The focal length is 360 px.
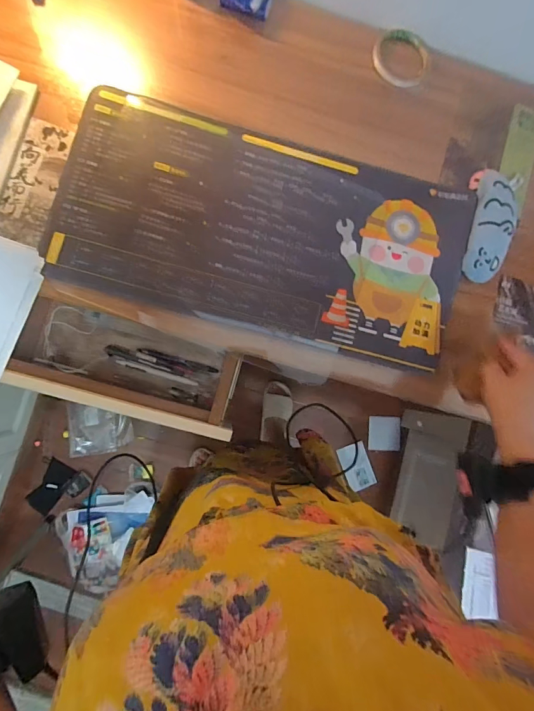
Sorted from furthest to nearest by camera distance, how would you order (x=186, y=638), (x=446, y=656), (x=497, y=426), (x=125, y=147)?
(x=125, y=147) → (x=497, y=426) → (x=186, y=638) → (x=446, y=656)

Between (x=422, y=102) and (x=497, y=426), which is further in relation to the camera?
(x=422, y=102)

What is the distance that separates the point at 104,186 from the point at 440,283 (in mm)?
504

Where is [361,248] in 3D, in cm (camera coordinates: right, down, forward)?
(14.0, -16.0, 54.2)

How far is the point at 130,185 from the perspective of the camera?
1.679ft

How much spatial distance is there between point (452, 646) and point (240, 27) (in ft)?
2.48

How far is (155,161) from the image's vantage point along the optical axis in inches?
20.51

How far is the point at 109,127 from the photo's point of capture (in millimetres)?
516

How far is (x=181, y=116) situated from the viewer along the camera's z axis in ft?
1.74

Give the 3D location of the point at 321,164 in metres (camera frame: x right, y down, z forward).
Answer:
(0.081, -0.282, 0.539)

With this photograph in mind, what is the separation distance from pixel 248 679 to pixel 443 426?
1.06 m

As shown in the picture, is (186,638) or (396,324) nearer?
(186,638)

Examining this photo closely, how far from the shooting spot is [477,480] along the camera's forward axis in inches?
15.93

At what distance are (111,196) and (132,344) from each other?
0.23 m

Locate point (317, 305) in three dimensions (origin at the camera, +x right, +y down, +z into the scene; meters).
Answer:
(0.073, -0.073, 0.529)

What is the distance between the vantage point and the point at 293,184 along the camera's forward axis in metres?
0.53

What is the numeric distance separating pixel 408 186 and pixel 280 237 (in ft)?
0.71

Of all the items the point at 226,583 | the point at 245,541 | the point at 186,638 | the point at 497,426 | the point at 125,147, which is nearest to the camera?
the point at 186,638

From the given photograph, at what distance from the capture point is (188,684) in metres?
0.18

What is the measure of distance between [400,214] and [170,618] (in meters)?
0.56

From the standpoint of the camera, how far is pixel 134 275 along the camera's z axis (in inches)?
20.36

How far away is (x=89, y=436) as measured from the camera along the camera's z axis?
119.7cm

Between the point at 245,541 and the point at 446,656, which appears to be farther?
the point at 245,541
